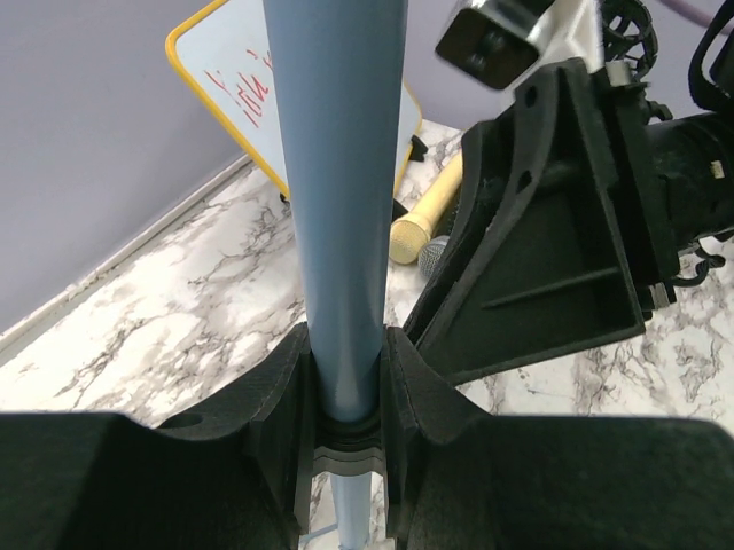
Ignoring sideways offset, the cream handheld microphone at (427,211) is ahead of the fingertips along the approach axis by 32.0 cm.
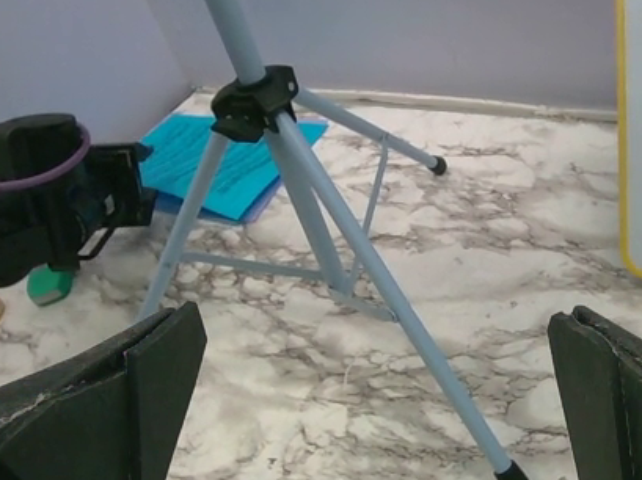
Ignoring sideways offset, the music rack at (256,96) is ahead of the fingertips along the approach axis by 24.5 cm.
